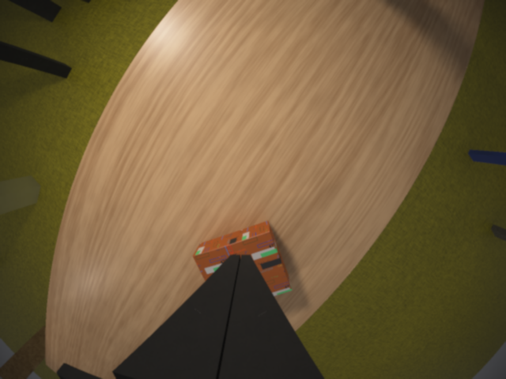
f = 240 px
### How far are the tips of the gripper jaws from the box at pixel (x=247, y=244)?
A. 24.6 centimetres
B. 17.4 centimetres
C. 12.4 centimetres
B.

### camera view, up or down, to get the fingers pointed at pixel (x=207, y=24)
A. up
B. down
A.

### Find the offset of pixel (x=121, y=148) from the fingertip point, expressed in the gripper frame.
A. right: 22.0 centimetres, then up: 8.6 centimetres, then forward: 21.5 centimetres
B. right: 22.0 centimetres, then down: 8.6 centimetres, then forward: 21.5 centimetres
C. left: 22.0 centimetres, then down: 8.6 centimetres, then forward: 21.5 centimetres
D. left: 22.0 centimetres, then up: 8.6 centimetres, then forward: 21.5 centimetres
D.

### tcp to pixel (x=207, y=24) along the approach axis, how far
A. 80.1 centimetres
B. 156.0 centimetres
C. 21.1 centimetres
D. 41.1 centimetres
C.

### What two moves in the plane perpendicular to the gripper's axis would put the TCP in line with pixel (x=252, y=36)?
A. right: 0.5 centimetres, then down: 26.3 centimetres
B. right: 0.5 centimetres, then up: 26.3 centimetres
B.

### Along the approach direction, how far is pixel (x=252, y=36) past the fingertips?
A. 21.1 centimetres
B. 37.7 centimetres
A.

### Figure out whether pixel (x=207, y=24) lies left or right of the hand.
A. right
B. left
B.

